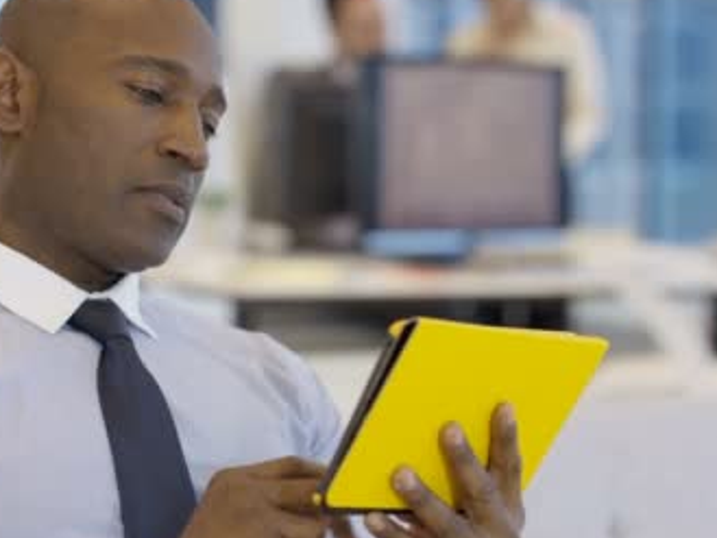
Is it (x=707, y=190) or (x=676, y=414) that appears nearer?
(x=676, y=414)

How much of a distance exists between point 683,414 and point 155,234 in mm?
734

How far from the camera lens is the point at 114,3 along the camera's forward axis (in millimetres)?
1262

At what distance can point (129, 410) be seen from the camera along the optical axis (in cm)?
126

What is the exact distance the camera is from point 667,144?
29.8 feet

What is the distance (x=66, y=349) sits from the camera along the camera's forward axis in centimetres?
128

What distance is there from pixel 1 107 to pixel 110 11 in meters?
0.11

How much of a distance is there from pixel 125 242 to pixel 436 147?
2496 mm

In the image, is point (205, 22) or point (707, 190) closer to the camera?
point (205, 22)

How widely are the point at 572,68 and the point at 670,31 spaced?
170 inches

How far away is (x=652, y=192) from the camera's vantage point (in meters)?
9.10

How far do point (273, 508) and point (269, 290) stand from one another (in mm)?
2282

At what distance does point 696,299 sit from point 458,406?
265 inches

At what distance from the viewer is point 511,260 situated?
386 centimetres

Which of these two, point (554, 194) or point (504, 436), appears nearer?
point (504, 436)

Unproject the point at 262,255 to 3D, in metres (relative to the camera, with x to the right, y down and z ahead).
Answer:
(-0.24, -0.03, 4.08)

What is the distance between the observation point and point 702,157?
904 centimetres

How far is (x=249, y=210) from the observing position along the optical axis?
14.3 ft

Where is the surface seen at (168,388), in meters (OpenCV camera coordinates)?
(-0.16, 0.10, 1.34)

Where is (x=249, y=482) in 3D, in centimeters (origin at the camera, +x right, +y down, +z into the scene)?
(-7, 15, 110)

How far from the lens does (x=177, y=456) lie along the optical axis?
1.28 metres

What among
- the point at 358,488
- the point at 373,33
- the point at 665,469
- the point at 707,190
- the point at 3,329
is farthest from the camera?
the point at 707,190

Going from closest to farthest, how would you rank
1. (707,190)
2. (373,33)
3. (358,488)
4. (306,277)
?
(358,488)
(306,277)
(373,33)
(707,190)
